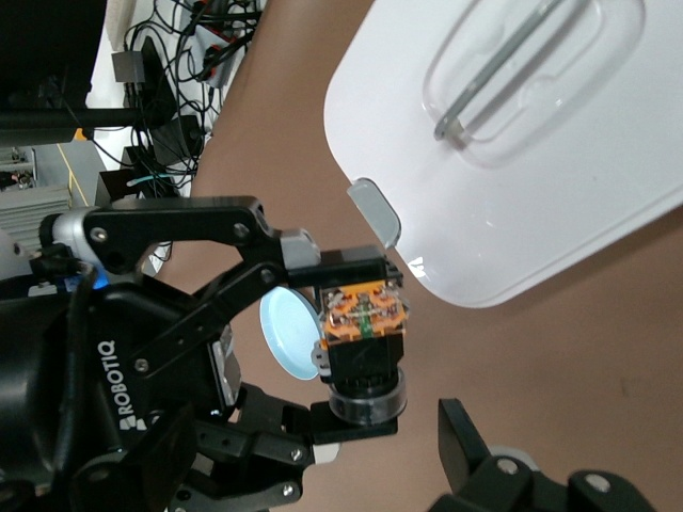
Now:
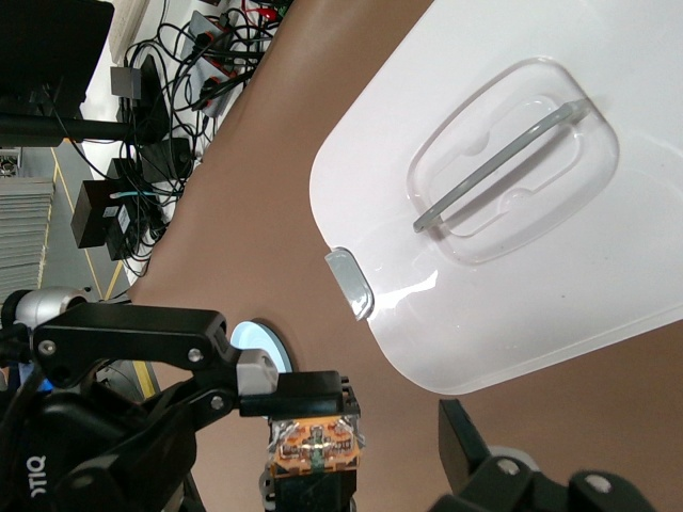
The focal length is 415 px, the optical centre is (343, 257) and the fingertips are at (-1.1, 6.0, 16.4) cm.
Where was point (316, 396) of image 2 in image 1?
[360, 263]
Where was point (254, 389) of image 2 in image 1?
[300, 262]
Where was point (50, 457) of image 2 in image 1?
[118, 340]
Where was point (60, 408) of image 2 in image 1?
[119, 295]
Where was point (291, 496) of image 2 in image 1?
[344, 361]
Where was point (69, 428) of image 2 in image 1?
[131, 312]
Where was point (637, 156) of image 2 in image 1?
[664, 14]
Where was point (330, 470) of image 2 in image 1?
[378, 335]
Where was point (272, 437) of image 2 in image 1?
[321, 308]
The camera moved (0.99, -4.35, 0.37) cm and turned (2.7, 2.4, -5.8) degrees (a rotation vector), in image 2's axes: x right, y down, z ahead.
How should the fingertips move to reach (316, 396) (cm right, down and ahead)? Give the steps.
In image 1: (360, 263)
Lens distortion: small
Corrected for the turn = (360, 263) rotated by (-2.7, -2.4, 5.8) degrees = (341, 283)
Parallax in y = 283 - 396 = -113 px
Pixels from centre = 283 - 257 = 26 px
Depth = (focal length * move down - pixels from centre * move ahead) / parallax = (415 * (-4.35) - 26 * 0.37) / (-113) = (-1805.25 - 9.62) / (-113) = -1814.87 / (-113) = 16.1 cm
Right of the camera = (x - centre x) * depth / focal length = (316 - 343) * 16.1 / 415 = -1.0 cm
Down from the camera = (y - centre y) * depth / focal length = (396 - 257) * 16.1 / 415 = 5.4 cm
Offset = (right, down, depth) - fingertips = (-1.0, 5.4, 16.1) - (-1.1, 6.0, 16.4) = (0.1, -0.6, -0.3) cm
Between the fingers? yes
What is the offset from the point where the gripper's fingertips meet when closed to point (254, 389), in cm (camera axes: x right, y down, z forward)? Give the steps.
In image 1: (300, 262)
Lens distortion: small
Corrected for the turn = (300, 262) rotated by (-2.7, -2.4, 5.8) degrees = (281, 276)
Parallax in y = 276 - 389 = -113 px
Pixels from centre = 276 - 257 = 19 px
Depth = (focal length * move down - pixels from centre * move ahead) / parallax = (415 * (-4.35) - 19 * 0.37) / (-113) = (-1805.25 - 7.03) / (-113) = -1812.28 / (-113) = 16.0 cm
Right of the camera = (x - centre x) * depth / focal length = (254 - 343) * 16.0 / 415 = -3.4 cm
Down from the camera = (y - centre y) * depth / focal length = (389 - 257) * 16.0 / 415 = 5.1 cm
Offset = (right, down, depth) - fingertips = (-3.4, 5.1, 16.0) - (-1.1, 6.0, 16.4) = (-2.3, -0.9, -0.4) cm
Between the fingers? maybe
